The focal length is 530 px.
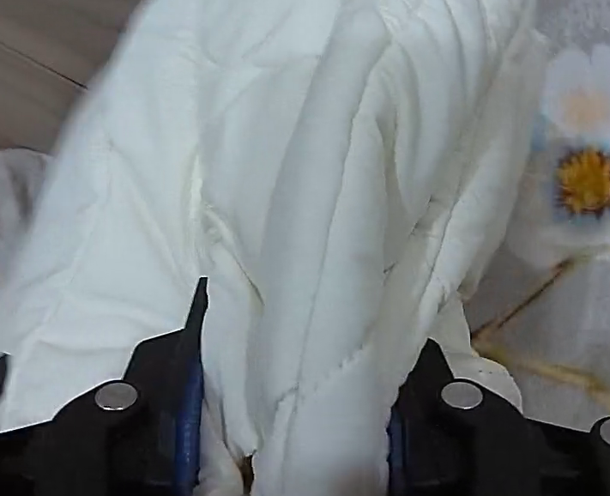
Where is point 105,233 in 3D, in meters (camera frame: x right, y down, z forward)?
(-0.054, -0.003, 0.138)

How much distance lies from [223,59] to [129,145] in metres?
0.036

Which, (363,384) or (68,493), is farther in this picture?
(363,384)

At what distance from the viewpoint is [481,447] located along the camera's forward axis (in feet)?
0.237

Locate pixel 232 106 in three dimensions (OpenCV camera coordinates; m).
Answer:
(-0.017, -0.033, 0.123)

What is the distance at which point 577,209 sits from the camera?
30.3cm

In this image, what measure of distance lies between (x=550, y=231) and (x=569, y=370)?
9.2cm

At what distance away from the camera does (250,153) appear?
0.382 feet

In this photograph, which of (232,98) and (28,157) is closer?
(232,98)

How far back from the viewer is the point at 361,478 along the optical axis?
0.268 feet

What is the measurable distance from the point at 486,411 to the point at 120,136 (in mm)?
118

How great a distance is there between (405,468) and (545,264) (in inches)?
10.32

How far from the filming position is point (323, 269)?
0.091 meters

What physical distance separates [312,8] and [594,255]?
24.6 cm

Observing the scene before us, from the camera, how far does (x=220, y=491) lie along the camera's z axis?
8.7cm

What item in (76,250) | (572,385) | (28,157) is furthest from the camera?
(28,157)

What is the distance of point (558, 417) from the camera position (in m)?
0.252

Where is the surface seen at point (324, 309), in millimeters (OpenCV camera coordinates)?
(3, 10, 89)

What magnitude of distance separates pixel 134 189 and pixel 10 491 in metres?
0.088

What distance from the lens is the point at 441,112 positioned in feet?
0.338

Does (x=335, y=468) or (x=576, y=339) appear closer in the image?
(x=335, y=468)

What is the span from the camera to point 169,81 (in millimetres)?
139

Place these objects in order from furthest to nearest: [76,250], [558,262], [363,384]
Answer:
[558,262] → [76,250] → [363,384]
